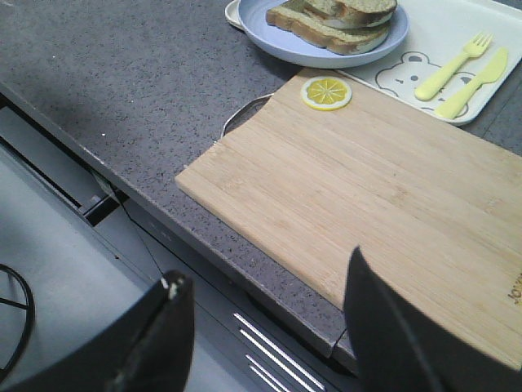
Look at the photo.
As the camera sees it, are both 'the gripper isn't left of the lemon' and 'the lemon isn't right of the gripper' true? No.
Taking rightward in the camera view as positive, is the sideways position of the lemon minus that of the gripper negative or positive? Positive.
